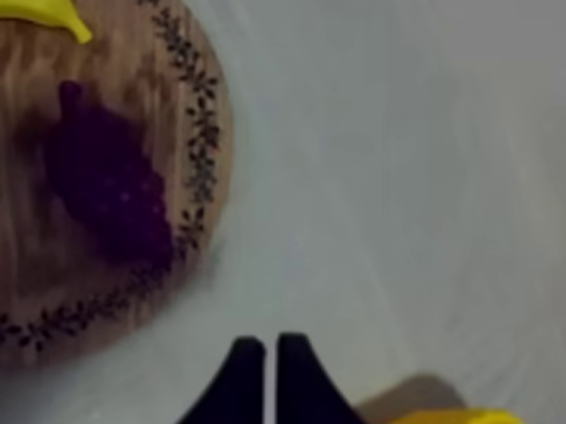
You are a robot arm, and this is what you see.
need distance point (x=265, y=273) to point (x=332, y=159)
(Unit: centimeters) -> The distance is about 10 centimeters.
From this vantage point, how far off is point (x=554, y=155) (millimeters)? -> I'd estimate 518 millimeters.
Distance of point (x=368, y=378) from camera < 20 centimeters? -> no
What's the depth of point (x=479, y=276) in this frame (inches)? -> About 20 inches from the camera.
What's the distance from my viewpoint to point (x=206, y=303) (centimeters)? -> I'd say 41 centimeters.
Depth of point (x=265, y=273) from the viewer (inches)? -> 17 inches, roughly.
